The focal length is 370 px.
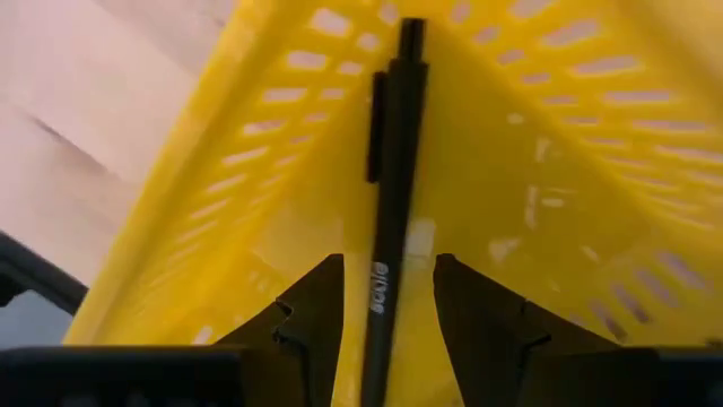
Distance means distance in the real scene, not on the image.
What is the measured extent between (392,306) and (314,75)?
0.071 meters

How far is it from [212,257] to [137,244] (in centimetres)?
4.8

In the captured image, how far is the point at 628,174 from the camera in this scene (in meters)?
0.094

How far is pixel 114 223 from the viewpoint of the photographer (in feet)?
0.427

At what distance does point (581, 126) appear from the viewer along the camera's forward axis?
9.1cm

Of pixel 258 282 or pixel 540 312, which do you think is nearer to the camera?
pixel 540 312

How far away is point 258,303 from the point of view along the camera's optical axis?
12.8cm

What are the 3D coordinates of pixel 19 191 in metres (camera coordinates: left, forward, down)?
(0.123, 0.132, -0.005)

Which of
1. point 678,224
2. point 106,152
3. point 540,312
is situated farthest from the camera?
point 106,152

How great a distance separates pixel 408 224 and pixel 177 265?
63 mm

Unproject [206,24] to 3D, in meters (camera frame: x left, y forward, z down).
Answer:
(0.041, 0.099, -0.050)

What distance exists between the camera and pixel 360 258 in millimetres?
115

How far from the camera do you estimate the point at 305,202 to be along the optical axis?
112 mm

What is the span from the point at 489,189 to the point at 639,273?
50 mm

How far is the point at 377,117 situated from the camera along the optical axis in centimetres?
9.7

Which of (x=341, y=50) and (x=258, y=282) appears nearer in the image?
(x=341, y=50)

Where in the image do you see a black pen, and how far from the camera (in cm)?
(393,180), 10.0 cm

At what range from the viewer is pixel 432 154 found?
0.331ft
